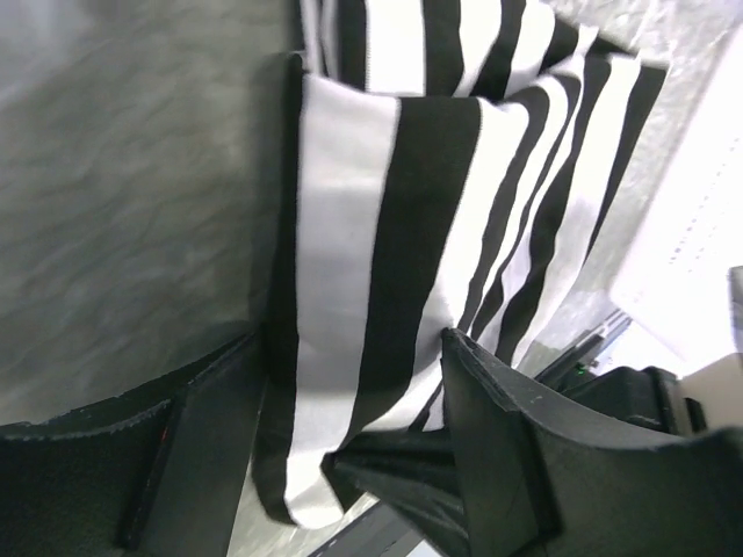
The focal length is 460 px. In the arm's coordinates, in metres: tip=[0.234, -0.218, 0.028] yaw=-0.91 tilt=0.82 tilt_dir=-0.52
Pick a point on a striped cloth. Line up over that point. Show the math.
Striped cloth: pixel (470, 128)
Where the gripper would land: (351, 335)
Error right in the picture ≈ 0.027 m
Error up in the picture ≈ 0.065 m
Picture right, in the arm's axes = (cos(yaw), sin(yaw)) = (cos(-0.91), sin(-0.91)) = (0.614, -0.790)
Picture up, in the arm's axes = (-sin(yaw), cos(yaw)) = (0.790, 0.614)
Move = error right * picture right + error up * picture up = 0.027 * (0.614, -0.790) + 0.065 * (0.790, 0.614) = (0.068, 0.019) m
Target = tip + move = (0.234, -0.218) + (0.068, 0.019) = (0.302, -0.199) m
Distance to move = sqrt(0.068^2 + 0.019^2) = 0.071 m
Lined up already (within 0.02 m)? 0.071 >= 0.02, so no
